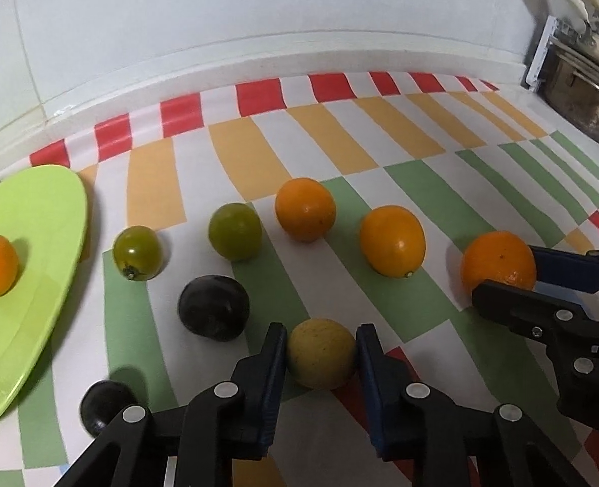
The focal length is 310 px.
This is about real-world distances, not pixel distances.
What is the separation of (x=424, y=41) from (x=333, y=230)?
0.315 m

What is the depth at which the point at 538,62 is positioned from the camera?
35.7 cm

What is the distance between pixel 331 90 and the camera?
0.926 feet

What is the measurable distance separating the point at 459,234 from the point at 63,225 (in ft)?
0.810

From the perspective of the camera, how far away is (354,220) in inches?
6.98

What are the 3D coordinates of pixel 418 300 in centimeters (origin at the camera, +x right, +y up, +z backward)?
(5.9, -2.8, -14.4)

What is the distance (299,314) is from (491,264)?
0.304ft

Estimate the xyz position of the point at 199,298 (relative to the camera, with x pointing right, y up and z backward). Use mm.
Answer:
(-40, -22, -118)

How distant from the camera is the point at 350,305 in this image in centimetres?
14.2

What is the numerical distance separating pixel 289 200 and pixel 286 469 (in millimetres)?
122

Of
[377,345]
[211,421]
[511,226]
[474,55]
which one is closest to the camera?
[211,421]

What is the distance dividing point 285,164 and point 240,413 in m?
0.169

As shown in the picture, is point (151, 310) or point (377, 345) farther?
point (151, 310)

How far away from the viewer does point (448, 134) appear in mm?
251

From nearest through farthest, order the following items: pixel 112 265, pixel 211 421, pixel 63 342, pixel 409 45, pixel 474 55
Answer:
pixel 211 421 < pixel 63 342 < pixel 112 265 < pixel 409 45 < pixel 474 55

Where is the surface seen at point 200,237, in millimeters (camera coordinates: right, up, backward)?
(-55, 4, -167)

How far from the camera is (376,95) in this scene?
11.51 inches

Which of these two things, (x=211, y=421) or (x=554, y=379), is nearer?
(x=211, y=421)

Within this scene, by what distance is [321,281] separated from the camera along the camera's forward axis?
151 mm

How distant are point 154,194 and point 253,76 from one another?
0.494 ft

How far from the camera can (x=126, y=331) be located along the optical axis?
0.427 feet

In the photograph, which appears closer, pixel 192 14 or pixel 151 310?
pixel 151 310

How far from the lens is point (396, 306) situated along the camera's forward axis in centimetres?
14.2
